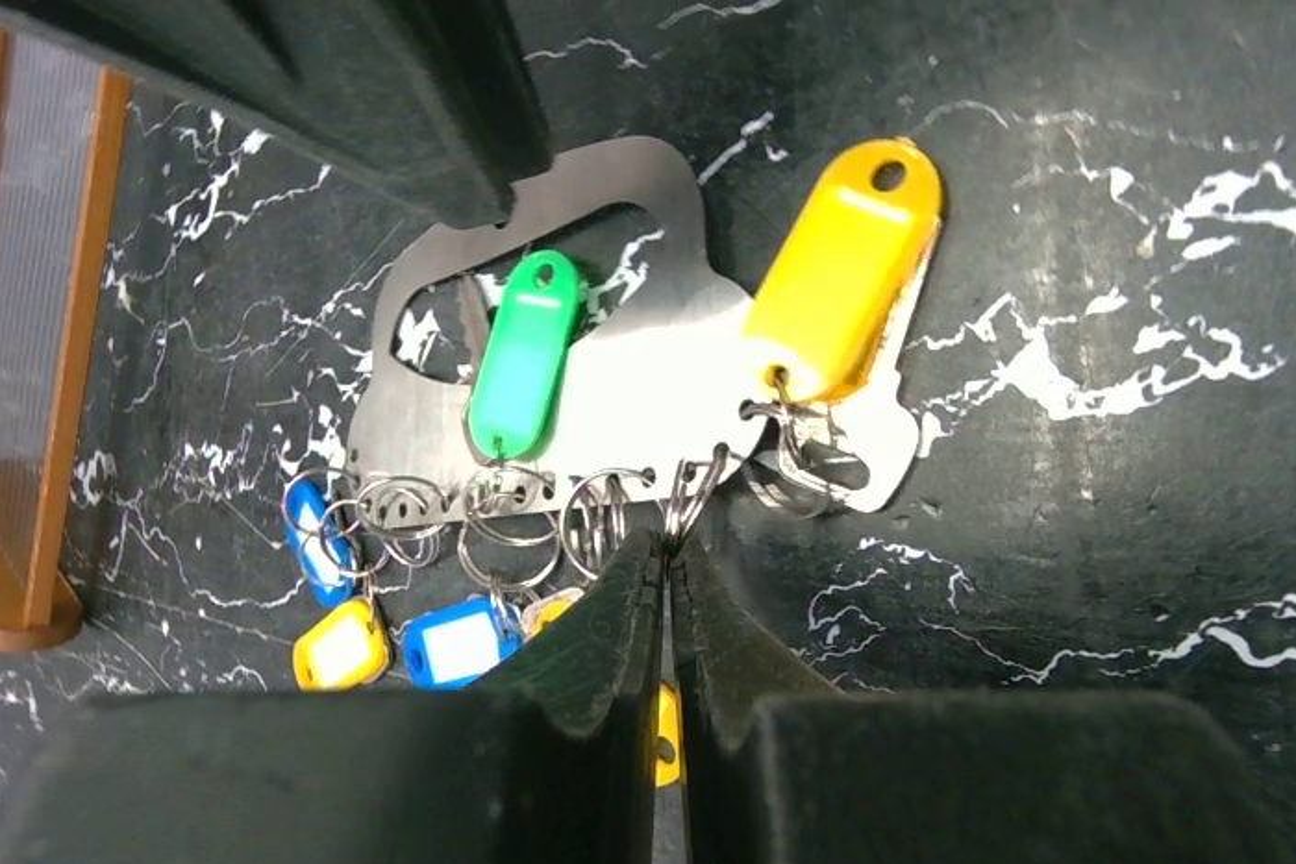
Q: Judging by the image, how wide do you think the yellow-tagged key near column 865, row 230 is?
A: Approx. 0.9 inches
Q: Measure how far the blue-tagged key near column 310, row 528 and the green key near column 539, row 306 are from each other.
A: Approx. 4.8 inches
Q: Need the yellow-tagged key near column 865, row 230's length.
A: Approx. 1.9 inches
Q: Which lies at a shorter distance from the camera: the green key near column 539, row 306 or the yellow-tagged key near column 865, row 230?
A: The yellow-tagged key
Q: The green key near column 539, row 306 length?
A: Approx. 1.9 inches
